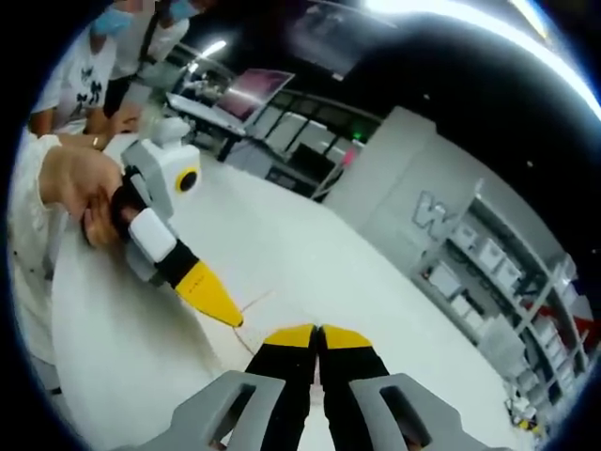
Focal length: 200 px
between the spot at pixel column 359, row 329 and the spot at pixel column 226, row 164 which is further from camera
Answer: the spot at pixel column 226, row 164
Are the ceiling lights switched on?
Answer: Yes, they're on.
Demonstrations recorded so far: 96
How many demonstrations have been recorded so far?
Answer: 96 demonstrations
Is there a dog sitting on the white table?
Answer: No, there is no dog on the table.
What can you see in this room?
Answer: There is a white table, a gripper with yellow-tipped jaws, a hand holding a white and black device with a yellow tip, people in face masks, and shelves holding white boxes.
What is the range offset of the spot at pixel column 290, row 221 behind the spot at pixel column 301, row 317?
Answer: around 312 mm
Is the point located at column 257, row 89 less than 1000 mm from the camera?
Answer: yes
